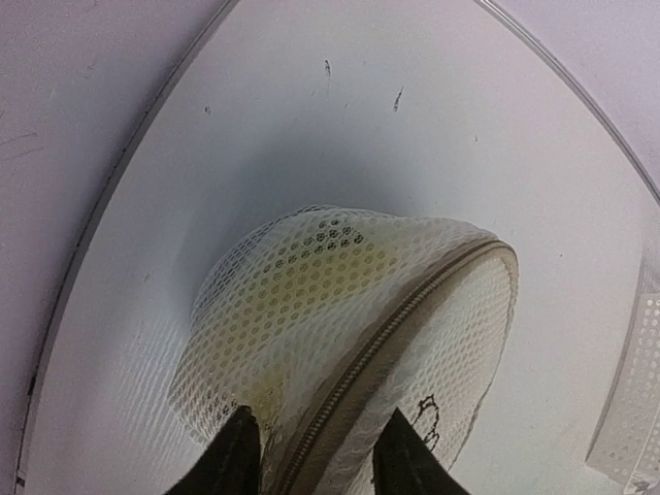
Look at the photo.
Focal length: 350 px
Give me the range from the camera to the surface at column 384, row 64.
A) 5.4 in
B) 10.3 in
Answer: B) 10.3 in
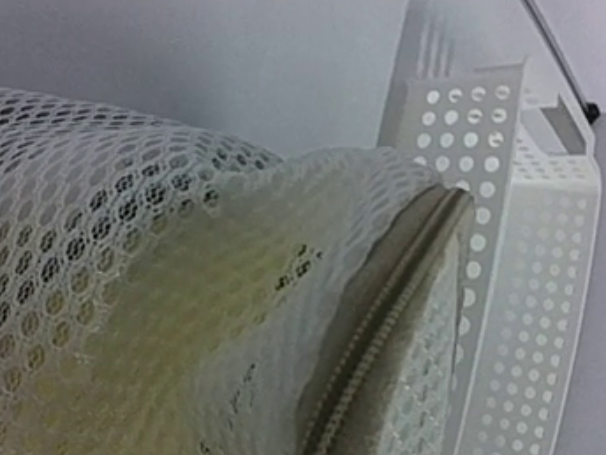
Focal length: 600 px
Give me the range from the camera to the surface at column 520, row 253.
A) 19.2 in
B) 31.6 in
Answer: A) 19.2 in
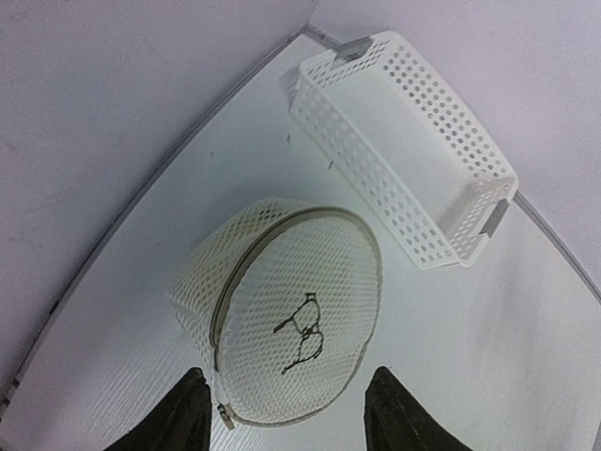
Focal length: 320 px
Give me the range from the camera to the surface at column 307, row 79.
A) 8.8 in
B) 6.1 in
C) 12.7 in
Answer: C) 12.7 in
